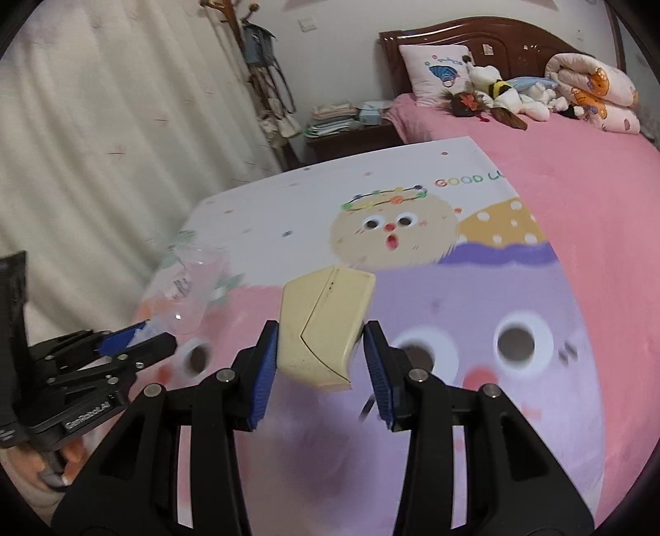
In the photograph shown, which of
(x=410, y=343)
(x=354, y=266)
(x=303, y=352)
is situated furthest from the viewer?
(x=354, y=266)

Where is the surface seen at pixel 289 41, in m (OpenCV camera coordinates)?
(-0.198, -1.247, 1.051)

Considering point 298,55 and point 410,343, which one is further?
point 298,55

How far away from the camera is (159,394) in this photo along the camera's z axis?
6.1 centimetres

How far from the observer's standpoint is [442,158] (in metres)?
0.39

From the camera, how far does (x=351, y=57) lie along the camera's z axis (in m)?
1.11

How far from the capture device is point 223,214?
49.4cm

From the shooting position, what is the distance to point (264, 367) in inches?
3.47

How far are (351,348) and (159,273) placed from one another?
46.5 centimetres

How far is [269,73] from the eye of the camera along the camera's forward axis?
3.201ft

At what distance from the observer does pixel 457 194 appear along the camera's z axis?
314mm

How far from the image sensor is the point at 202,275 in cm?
37.4

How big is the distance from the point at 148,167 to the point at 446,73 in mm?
1274

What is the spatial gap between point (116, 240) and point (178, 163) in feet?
0.94

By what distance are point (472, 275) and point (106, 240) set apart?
2.054ft

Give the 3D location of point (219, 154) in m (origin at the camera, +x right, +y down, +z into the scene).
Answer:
(-0.361, -0.361, 0.777)

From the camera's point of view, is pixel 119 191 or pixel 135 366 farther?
pixel 119 191

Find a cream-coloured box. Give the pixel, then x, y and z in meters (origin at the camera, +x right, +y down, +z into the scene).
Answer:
(326, 326), at (0.001, 0.032, 0.117)
